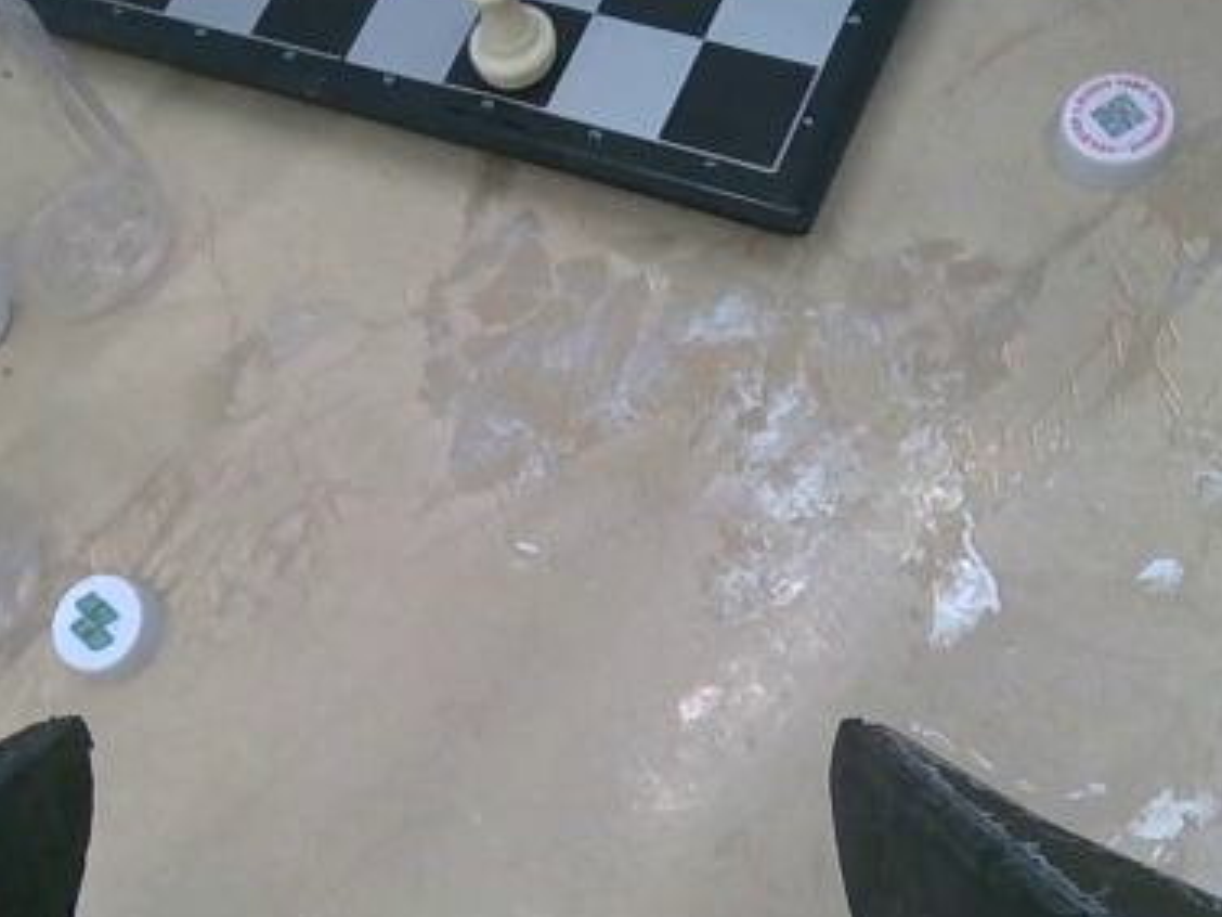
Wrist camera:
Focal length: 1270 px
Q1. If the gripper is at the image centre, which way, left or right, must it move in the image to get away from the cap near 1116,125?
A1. Left

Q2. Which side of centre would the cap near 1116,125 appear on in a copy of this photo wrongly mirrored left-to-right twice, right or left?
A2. Right

